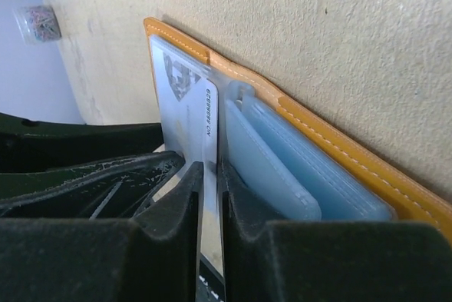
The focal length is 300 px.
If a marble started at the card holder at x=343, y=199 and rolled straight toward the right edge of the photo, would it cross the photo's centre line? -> no
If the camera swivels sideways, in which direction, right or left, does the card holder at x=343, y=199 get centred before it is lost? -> right
